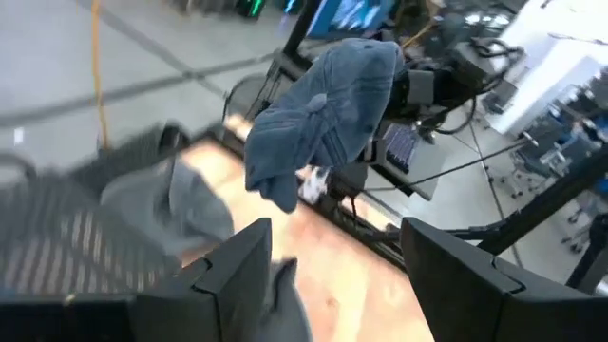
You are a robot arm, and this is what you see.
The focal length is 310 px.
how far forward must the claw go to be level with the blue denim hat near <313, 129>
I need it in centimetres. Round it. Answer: 16
